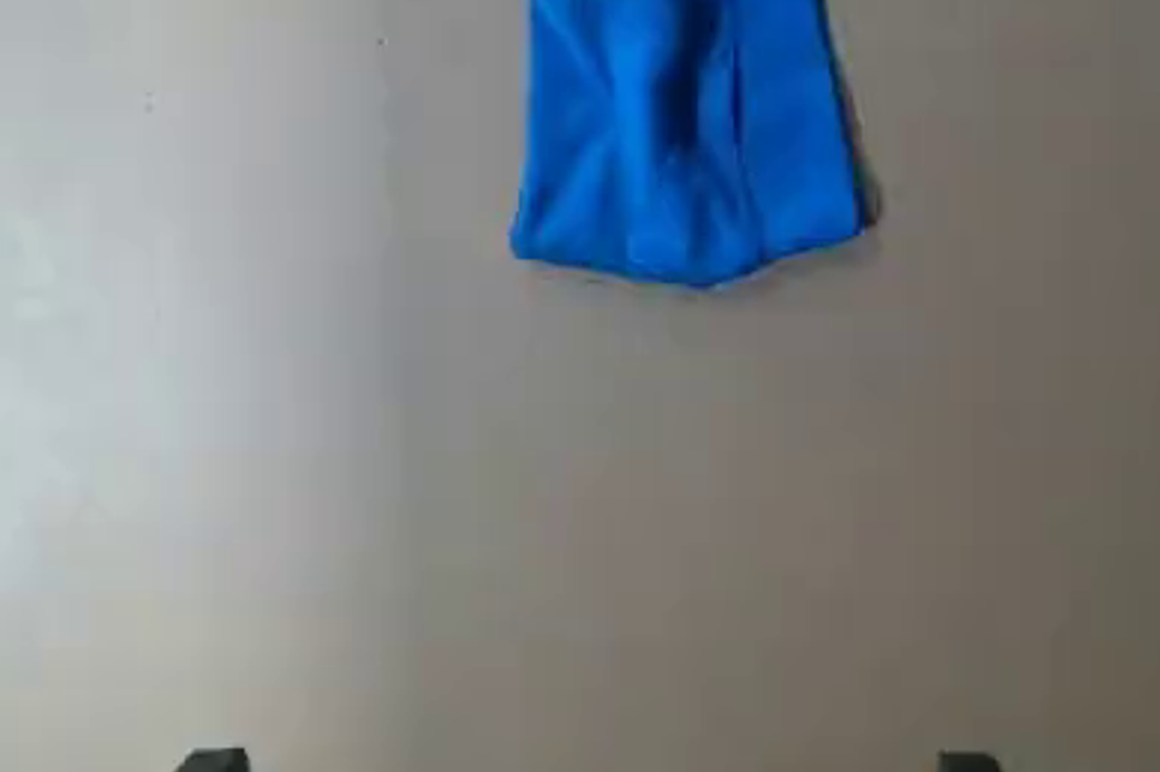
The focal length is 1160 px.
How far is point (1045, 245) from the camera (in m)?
0.557
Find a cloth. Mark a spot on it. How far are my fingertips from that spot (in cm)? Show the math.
Where the fingertips would meet: pixel (602, 764), depth ≈ 15.6 cm
Cloth: pixel (693, 153), depth ≈ 53.2 cm
Forward = object depth − fingertip depth = 53.2 − 15.6 = 37.6 cm
Right of the fingertips ≈ 2.1 cm
Down from the fingertips ≈ -14.9 cm
Total distance = √(forward² + right² + down²) = √(37.6² + 2.1² + (-14.9)²) = 40.5 cm
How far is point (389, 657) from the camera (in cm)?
61.2
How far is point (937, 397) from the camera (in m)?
0.576
